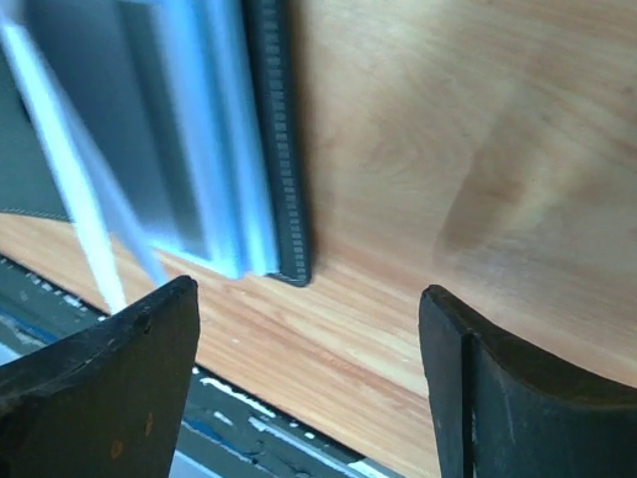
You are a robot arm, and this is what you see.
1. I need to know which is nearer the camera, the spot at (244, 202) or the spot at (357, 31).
The spot at (357, 31).
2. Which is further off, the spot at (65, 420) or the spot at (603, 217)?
The spot at (603, 217).
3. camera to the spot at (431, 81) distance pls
12.2 cm.
